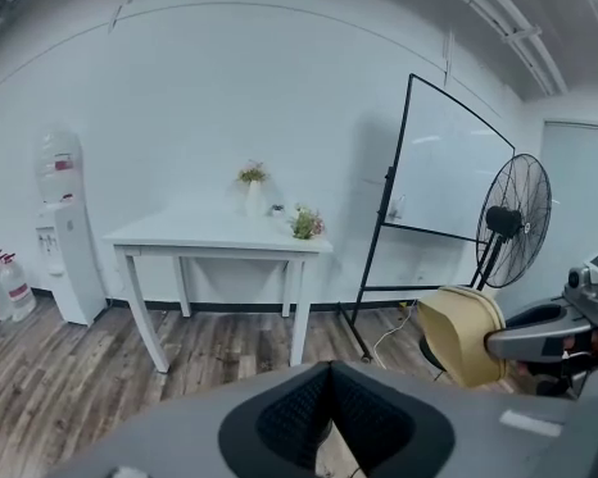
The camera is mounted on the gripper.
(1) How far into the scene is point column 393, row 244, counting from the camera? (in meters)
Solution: The depth is 1.441 meters.
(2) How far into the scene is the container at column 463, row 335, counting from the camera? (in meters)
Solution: The depth is 0.136 meters.
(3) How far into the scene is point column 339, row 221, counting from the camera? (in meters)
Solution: The depth is 1.339 meters.
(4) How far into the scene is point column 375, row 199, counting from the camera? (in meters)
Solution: The depth is 1.327 meters.
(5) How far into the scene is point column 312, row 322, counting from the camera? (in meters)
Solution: The depth is 1.385 meters.
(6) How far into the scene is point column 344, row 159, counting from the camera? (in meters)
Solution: The depth is 1.227 meters.
